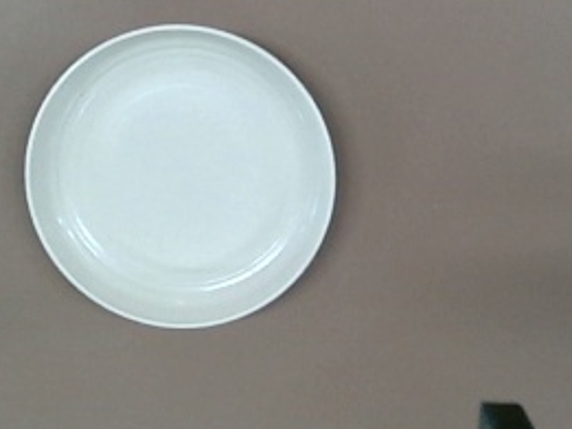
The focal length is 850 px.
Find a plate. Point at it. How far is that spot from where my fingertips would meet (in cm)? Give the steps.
Where the fingertips would meet: at (236, 421), depth ≈ 16.4 cm
Plate: at (178, 158), depth ≈ 55.9 cm
Forward = object depth - fingertip depth = 55.9 - 16.4 = 39.5 cm
Right of the fingertips ≈ -6.4 cm
Down from the fingertips ≈ -3.0 cm
Total distance = √(forward² + right² + down²) = √(39.5² + (-6.4)² + (-3.0)²) = 40.1 cm
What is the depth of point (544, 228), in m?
0.56
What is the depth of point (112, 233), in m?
0.57
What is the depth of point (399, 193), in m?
0.56
